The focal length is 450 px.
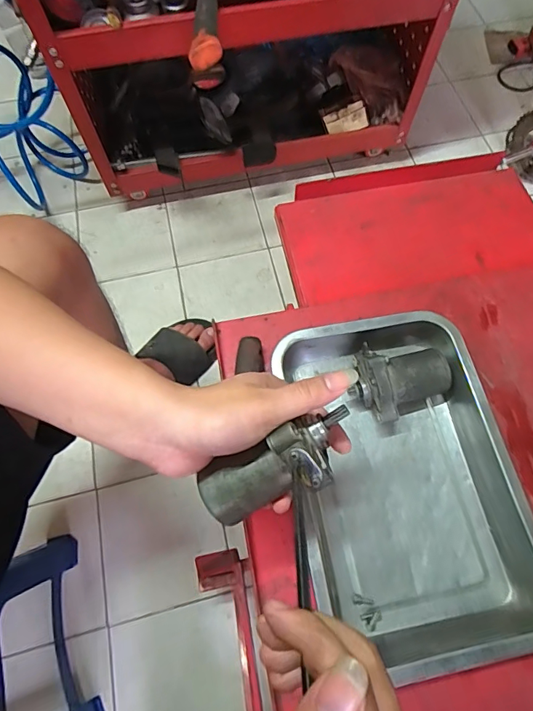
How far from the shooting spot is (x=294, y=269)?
0.57 m

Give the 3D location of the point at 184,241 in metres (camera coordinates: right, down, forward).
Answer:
(-0.178, -0.256, 0.944)

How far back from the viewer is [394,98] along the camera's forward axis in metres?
0.86

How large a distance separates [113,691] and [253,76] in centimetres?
117.2

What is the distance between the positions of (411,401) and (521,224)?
1.018 feet

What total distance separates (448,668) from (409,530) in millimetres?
109

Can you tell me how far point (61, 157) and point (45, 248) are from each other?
30.61 inches

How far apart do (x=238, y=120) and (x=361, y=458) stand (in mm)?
794

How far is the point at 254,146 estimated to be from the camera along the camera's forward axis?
846 millimetres

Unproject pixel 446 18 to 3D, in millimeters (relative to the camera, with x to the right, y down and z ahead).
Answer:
(307, -577, 687)

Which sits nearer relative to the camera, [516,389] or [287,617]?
[287,617]

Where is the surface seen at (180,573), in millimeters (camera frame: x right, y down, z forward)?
(-134, 331, 751)

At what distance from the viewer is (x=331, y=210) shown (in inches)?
23.61

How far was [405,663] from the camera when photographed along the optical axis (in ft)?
1.30

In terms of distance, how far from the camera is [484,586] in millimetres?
454

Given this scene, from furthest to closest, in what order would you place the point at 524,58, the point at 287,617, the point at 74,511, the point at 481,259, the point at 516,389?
the point at 524,58 → the point at 74,511 → the point at 481,259 → the point at 516,389 → the point at 287,617

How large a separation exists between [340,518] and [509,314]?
313 millimetres

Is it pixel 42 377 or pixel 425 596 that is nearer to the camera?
pixel 42 377

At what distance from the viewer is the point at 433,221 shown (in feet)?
1.94

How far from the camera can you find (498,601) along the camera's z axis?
44.3cm

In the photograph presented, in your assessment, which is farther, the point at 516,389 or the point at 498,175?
the point at 498,175

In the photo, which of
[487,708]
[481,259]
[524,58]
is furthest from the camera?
[524,58]

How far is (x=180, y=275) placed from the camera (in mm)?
927
